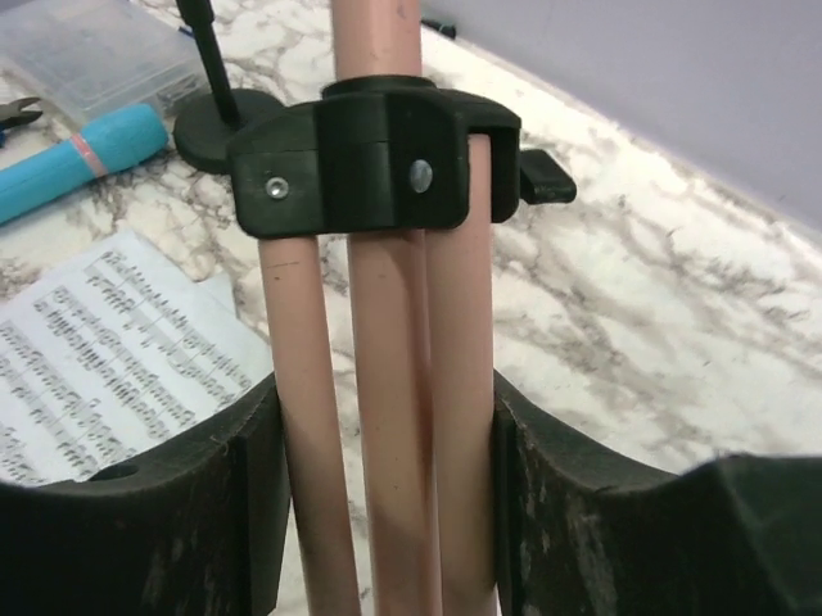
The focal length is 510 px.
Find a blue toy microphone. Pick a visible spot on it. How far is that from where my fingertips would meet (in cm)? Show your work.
Where the fingertips would meet: pixel (395, 377), depth ≈ 14.9 cm
Blue toy microphone: pixel (123, 137), depth ≈ 41.7 cm
Ahead = object depth - fingertip depth = 41.7 - 14.9 = 26.8 cm
Right of the fingertips ≈ -23.8 cm
Down from the fingertips ≈ -16.5 cm
Straight-line distance = √(ahead² + right² + down²) = √(26.8² + (-23.8)² + (-16.5)²) = 39.5 cm
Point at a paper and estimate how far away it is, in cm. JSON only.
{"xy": [123, 353], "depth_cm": 34.5}
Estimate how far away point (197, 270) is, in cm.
38.9
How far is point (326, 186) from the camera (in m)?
0.109
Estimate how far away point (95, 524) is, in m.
0.052
